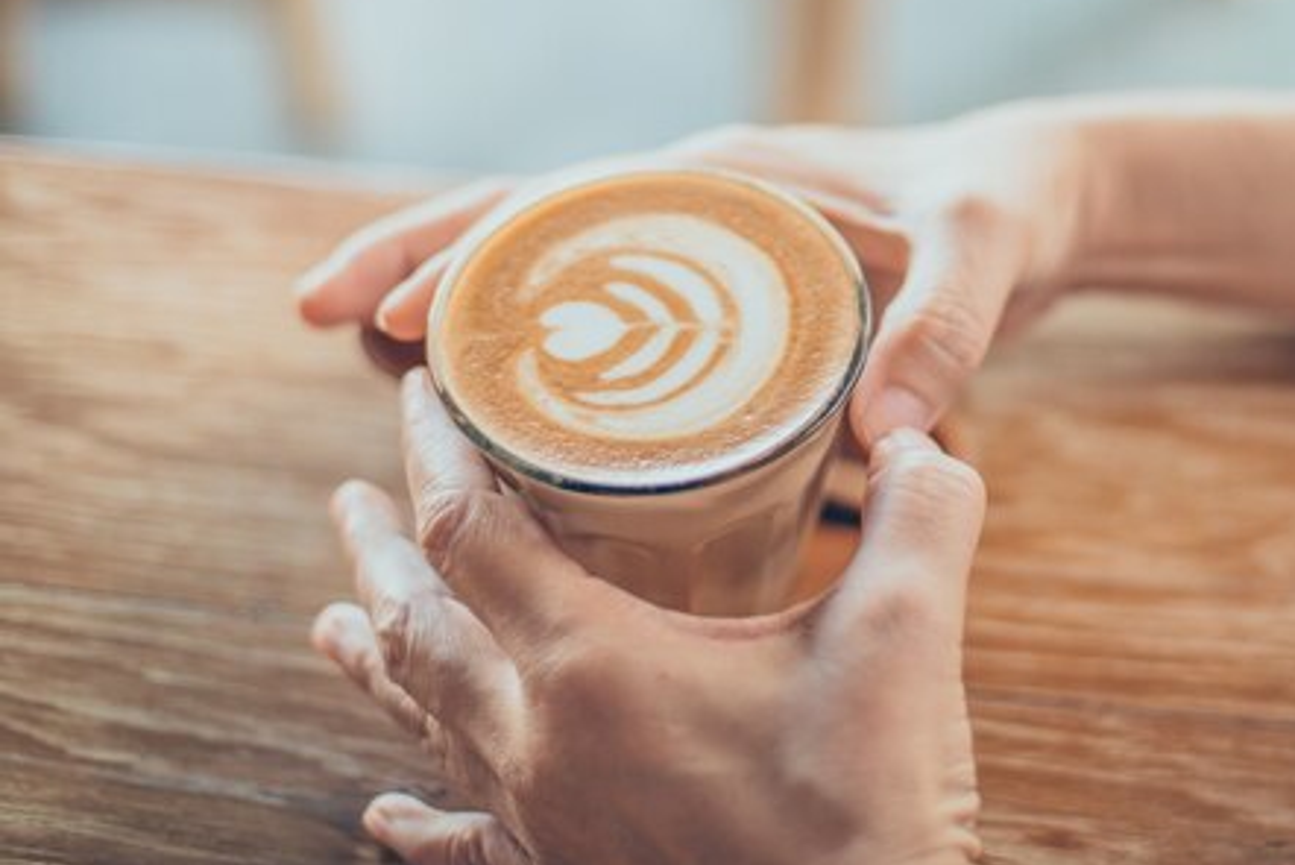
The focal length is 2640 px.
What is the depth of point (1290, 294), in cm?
59.2
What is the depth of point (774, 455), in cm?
48.1
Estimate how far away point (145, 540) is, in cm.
54.4
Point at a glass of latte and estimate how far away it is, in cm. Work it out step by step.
Position in the image: (657, 376)
Edges: (534, 194), (792, 587)
Size in the image = √((792 − 534)² + (587 − 194)²) = 470 px
Physical size ≈ 9.0 cm
Depth = focal length × physical size / size in the image = 2640 × 9.0 / 470 = 50.6 cm
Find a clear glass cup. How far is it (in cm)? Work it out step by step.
Position in the image: (692, 514)
Edges: (435, 385), (804, 538)
Size in the image = √((804 − 435)² + (538 − 385)²) = 399 px
Physical size ≈ 7.5 cm
Depth = focal length × physical size / size in the image = 2640 × 7.5 / 399 = 49.6 cm
